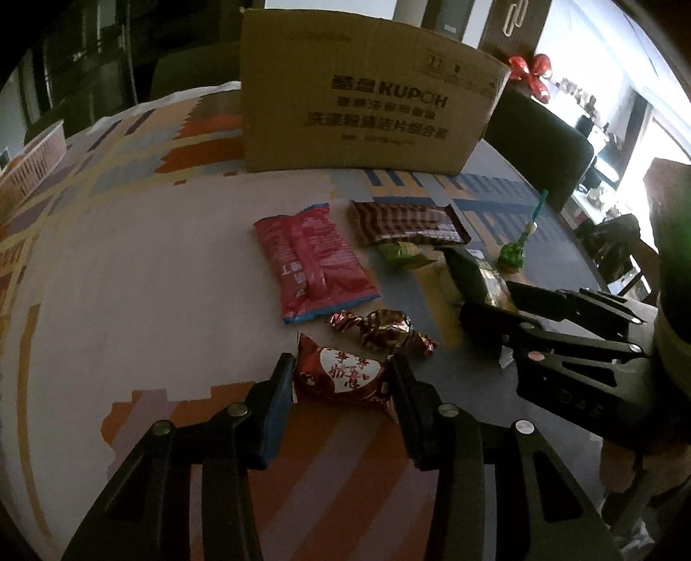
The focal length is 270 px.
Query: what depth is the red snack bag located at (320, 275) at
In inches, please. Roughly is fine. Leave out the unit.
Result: 6
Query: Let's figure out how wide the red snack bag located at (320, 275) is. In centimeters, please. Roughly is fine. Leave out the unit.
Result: 5
